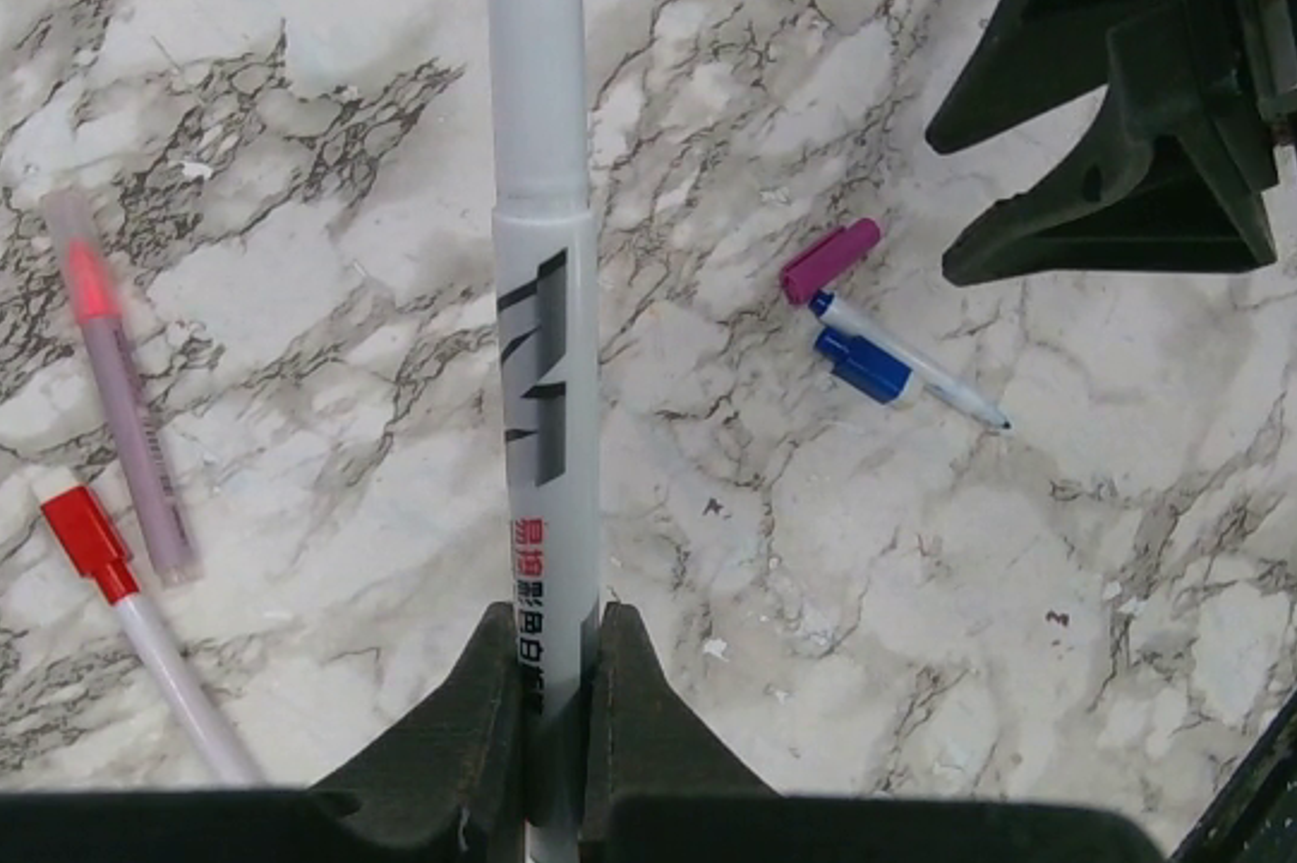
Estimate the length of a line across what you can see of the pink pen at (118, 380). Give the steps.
Physical size ≈ 12.0 cm
Edge pixels: (61, 190), (179, 580)
Apparent size = √((179 − 61)² + (580 − 190)²) = 407 px
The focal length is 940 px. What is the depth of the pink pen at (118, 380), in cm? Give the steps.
Depth = focal length × physical size ÷ apparent size = 940 × 12.0 ÷ 407 = 27.7 cm
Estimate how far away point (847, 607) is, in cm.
32.2
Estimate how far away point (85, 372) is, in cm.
27.5
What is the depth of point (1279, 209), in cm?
38.6
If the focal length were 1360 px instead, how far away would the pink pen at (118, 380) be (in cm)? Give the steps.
Depth = focal length × physical size ÷ apparent size = 1360 × 12.0 ÷ 407 = 40.1 cm
